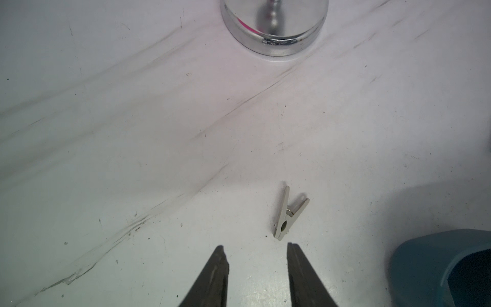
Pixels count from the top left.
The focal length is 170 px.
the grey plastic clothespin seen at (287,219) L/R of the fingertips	right
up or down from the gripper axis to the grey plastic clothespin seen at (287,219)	down
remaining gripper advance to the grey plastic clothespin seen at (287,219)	79 mm
